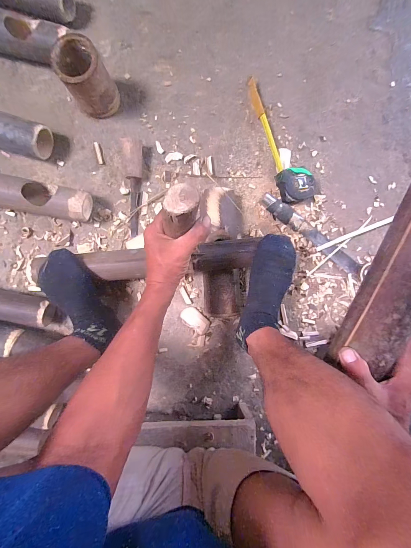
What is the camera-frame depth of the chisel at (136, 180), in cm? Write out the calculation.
Opposite edges: (130, 137), (136, 236)
Real span parallel to the image plane ~ 22.1 cm
Apparent span = sqrt((136 - 130)**2 + (236 - 137)**2) = 99 px
Focal length ~ 250 px
Distance = focal length * real span / apparent span = 250 * 22.1 / 99 = 55.8 cm
